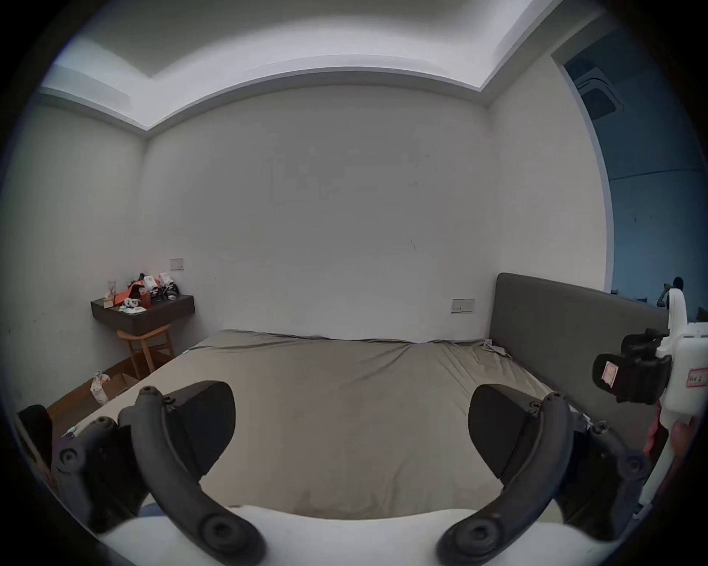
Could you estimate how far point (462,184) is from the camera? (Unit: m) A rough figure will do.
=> Around 1.19 m.
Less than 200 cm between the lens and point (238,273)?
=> yes
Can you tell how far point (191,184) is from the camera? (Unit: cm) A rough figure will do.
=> 121 cm.
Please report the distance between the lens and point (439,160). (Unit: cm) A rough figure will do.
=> That's 117 cm.
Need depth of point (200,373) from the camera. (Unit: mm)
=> Roughly 780 mm from the viewpoint.
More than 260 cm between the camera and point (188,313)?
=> no
